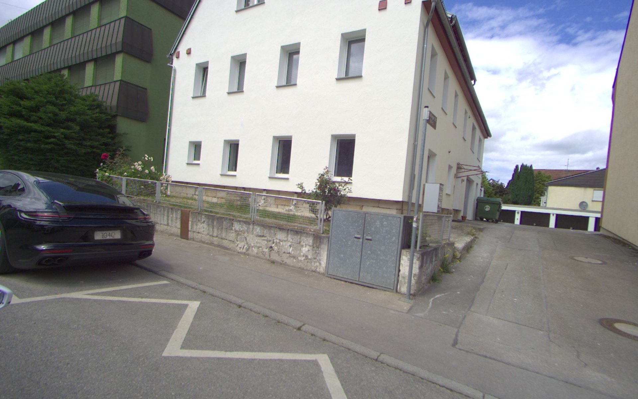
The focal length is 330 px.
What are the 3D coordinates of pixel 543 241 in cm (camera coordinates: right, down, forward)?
(726, 105, 1070)

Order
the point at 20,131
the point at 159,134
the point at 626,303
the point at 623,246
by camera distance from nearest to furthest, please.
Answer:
the point at 626,303
the point at 623,246
the point at 20,131
the point at 159,134

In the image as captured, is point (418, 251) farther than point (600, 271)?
No

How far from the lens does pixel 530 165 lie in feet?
148

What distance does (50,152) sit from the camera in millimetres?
13152

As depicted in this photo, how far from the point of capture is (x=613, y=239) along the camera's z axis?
12.0 meters

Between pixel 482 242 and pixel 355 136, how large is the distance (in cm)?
501

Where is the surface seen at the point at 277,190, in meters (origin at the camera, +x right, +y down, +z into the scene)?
(-1.37, -0.55, 10.39)

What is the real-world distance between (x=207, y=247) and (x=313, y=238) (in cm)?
290

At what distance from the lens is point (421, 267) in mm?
5259

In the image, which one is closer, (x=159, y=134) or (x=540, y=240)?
(x=540, y=240)

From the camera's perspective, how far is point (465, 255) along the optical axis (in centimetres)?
798

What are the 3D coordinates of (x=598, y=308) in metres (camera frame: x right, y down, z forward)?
(4.60, 1.59, 5.41)

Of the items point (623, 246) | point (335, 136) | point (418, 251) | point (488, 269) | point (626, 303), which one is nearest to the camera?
point (418, 251)

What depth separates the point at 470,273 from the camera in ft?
22.3

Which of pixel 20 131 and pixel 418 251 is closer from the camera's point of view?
pixel 418 251

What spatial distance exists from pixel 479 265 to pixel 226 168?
8.54 meters

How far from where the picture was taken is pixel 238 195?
9225 mm

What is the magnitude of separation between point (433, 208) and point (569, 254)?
5254 millimetres

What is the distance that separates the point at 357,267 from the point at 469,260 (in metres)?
3.46

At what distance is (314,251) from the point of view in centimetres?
631

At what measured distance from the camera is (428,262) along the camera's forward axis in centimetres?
562

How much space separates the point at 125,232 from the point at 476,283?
6.07 m
